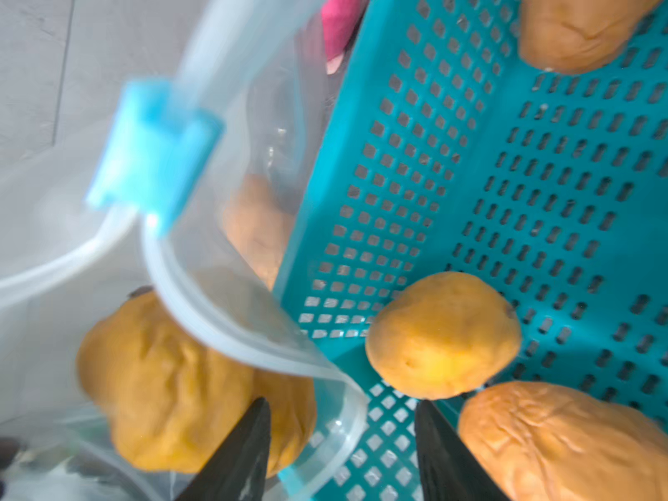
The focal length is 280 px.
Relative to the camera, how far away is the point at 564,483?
4.19 inches

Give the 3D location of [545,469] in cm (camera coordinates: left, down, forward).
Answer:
(-8.8, 8.5, 11.2)

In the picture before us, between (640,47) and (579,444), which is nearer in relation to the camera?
(579,444)

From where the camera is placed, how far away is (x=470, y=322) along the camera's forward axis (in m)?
0.144

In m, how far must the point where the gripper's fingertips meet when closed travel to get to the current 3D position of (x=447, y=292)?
0.087

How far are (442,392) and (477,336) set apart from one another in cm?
3.6

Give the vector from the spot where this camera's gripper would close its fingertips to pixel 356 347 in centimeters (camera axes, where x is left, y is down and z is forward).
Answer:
(-1.2, 1.6, 10.9)

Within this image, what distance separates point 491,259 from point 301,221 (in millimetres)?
123

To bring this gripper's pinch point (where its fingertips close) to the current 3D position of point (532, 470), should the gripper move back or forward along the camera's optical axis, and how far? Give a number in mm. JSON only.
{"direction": "forward", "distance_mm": 21}

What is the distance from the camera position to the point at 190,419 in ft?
0.316

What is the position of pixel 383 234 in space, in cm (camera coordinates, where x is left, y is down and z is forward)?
(-3.1, -0.9, 17.4)

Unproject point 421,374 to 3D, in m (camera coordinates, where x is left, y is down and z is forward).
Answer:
(-0.047, 0.062, 0.149)

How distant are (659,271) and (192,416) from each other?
0.685 feet

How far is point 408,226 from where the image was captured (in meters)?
0.182

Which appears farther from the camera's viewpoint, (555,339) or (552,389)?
(555,339)

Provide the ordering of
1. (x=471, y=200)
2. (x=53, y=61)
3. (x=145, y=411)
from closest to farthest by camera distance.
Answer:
(x=145, y=411) → (x=471, y=200) → (x=53, y=61)

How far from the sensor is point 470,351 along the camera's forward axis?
14.2 cm

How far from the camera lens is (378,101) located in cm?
13.4

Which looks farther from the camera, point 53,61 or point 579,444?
point 53,61

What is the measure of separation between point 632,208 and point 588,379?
0.280ft

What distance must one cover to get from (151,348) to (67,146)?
41.0 centimetres

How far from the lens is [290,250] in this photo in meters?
0.149

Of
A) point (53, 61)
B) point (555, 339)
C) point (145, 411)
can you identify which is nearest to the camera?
point (145, 411)

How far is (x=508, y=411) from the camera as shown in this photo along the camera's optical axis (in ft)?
0.431

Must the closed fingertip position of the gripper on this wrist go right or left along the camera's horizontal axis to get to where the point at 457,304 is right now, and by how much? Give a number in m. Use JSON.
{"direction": "right", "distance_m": 0.062}

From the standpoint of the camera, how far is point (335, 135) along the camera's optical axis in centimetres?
13.4

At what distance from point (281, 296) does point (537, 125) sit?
0.176 m
